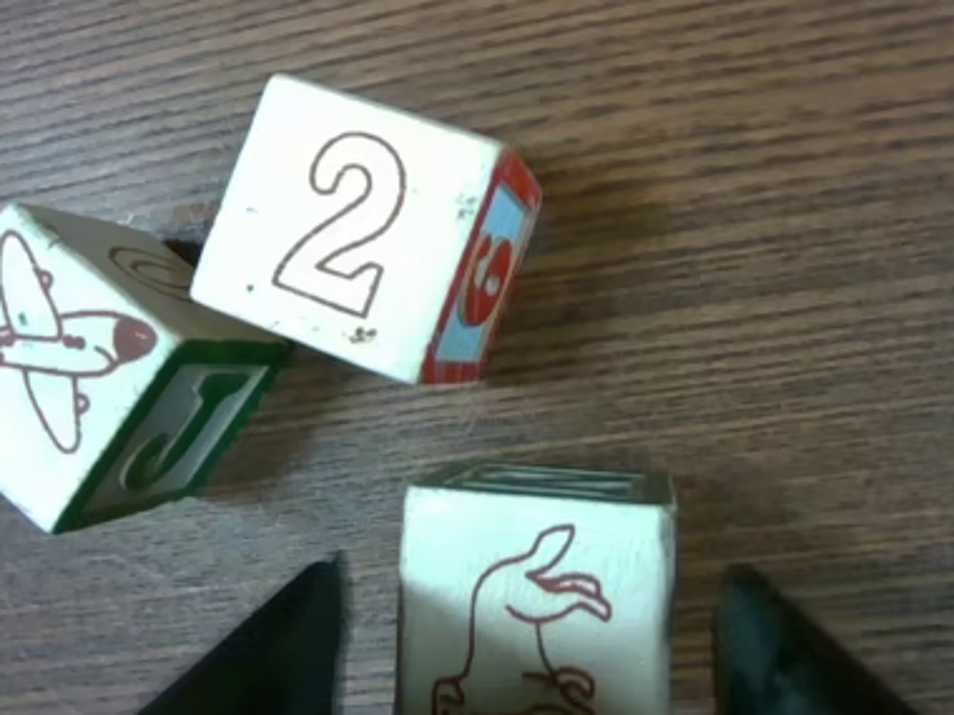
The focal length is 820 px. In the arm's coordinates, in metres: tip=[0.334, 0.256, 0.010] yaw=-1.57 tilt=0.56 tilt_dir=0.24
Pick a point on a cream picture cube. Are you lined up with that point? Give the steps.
Cream picture cube: at (535, 543)
Spot straight below the gripper: (530, 602)
Offset right in the image ~ 0.002 m
Offset up in the image ~ 0.009 m
Image right, in the arm's axes = (cos(yaw), sin(yaw)) = (cos(-1.57), sin(-1.57)) = (0.001, -1.000)
Image up, in the arm's axes = (-sin(yaw), cos(yaw)) = (1.000, 0.001)
Move = offset right * image right + offset up * image up = 0.002 * (0.001, -1.000) + 0.009 * (1.000, 0.001) = (0.009, -0.002) m
New position = tip + move = (0.334, 0.256) + (0.009, -0.002) = (0.343, 0.254) m
Distance to move = sqrt(0.009**2 + (-0.002)**2) = 0.009 m
Lined up (within 0.02 m)? 0.009 < 0.02, so yes
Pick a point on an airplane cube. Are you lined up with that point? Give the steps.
Airplane cube: at (84, 382)
Spot straight below the gripper: (530, 602)
Offset right in the image ~ -0.052 m
Offset up in the image ~ 0.026 m
Image right, in the arm's axes = (cos(yaw), sin(yaw)) = (cos(-1.57), sin(-1.57)) = (0.001, -1.000)
Image up, in the arm's axes = (-sin(yaw), cos(yaw)) = (1.000, 0.001)
Move = offset right * image right + offset up * image up = -0.052 * (0.001, -1.000) + 0.026 * (1.000, 0.001) = (0.026, 0.052) m
New position = tip + move = (0.334, 0.256) + (0.026, 0.052) = (0.360, 0.308) m
Distance to move = sqrt(0.026**2 + 0.052**2) = 0.058 m
Lined up (within 0.02 m)? 0.058 >= 0.02, so no
